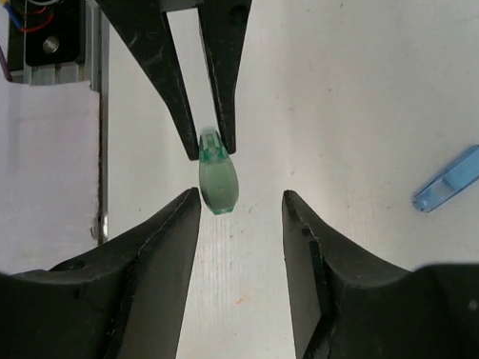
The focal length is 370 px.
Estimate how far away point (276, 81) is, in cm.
39.7
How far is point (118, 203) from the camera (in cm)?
40.2
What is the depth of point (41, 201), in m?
0.414
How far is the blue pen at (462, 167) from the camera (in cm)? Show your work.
Physical size ≈ 2.7 cm
Edge pixels: (456, 158), (473, 182)
Apparent size = √((473 − 456)² + (182 − 158)²) = 29 px
Depth = focal length × physical size ÷ apparent size = 370 × 2.7 ÷ 29 = 34.4 cm
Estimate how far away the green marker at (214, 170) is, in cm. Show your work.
Physical size ≈ 1.4 cm
Edge pixels: (199, 173), (235, 168)
Apparent size = √((235 − 199)² + (173 − 168)²) = 36 px
Depth = focal length × physical size ÷ apparent size = 370 × 1.4 ÷ 36 = 14.4 cm
